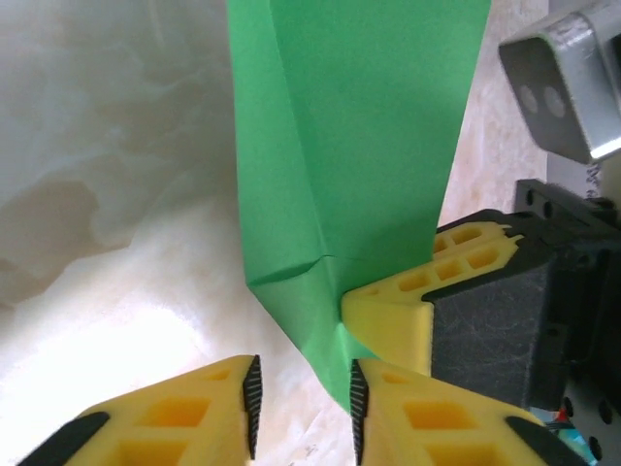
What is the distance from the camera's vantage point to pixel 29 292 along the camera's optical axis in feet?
0.344

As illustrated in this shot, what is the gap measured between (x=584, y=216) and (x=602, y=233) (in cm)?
1.5

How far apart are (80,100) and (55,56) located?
1.2cm

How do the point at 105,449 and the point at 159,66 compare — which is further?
the point at 159,66

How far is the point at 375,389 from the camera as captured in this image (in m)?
0.073

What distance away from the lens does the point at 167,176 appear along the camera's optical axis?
131 millimetres

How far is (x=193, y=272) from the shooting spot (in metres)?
0.142

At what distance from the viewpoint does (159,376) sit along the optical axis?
0.136 m

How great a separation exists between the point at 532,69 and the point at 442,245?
0.209 feet

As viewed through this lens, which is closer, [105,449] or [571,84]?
[105,449]

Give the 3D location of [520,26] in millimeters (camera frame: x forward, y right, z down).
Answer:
(389, 223, -216)

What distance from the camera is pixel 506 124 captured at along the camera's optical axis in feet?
1.271

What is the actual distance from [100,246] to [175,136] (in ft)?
0.145

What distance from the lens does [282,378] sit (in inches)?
7.19

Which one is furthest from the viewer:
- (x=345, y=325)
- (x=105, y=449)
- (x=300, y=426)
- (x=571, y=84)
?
(x=300, y=426)

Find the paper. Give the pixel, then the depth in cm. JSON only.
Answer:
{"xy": [359, 146], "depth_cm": 11.5}

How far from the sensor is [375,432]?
69 millimetres

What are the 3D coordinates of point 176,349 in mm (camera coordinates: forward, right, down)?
(140, -47, 42)
